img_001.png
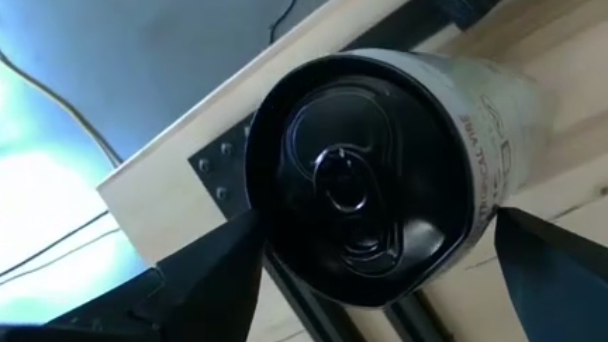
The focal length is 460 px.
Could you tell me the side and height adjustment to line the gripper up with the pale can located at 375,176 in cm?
0.3 to the left, 1.8 up

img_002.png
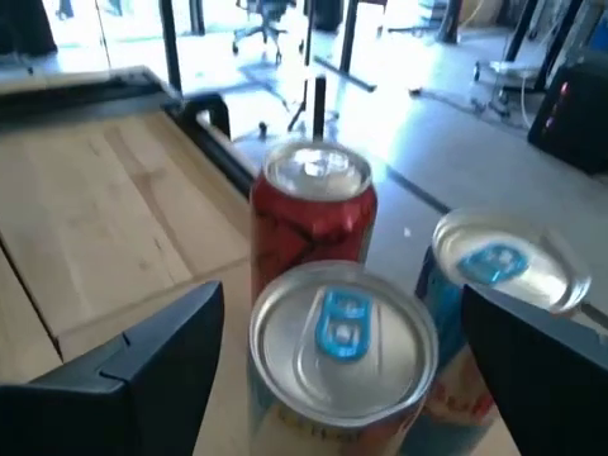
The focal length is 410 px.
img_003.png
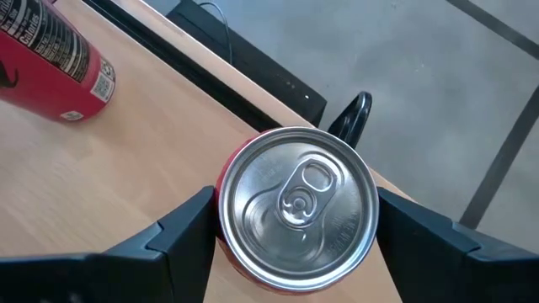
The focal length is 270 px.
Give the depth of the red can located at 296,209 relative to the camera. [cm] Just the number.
9.2

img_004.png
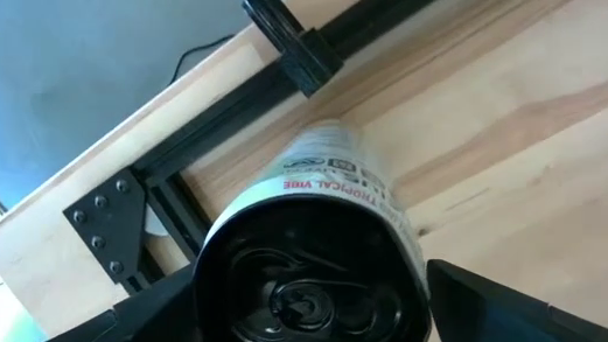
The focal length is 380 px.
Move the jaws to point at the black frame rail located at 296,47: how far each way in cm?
0.6 to the left, 6.9 up

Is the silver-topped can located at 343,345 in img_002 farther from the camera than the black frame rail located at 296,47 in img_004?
no

